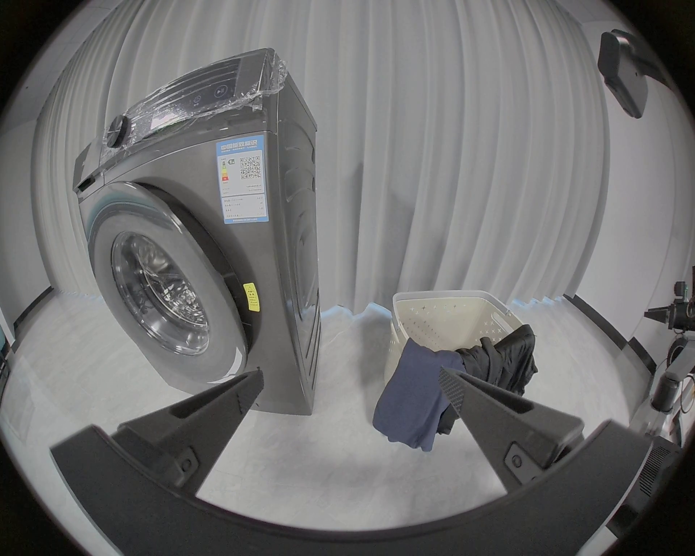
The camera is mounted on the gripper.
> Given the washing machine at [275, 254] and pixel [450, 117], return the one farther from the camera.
Pixel [450, 117]
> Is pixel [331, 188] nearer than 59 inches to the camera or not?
Yes
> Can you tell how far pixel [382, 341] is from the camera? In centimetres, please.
84.1 centimetres
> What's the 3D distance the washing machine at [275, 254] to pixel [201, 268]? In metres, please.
0.105 metres
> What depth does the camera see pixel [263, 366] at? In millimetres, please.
378 millimetres
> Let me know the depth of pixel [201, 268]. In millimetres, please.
213 millimetres
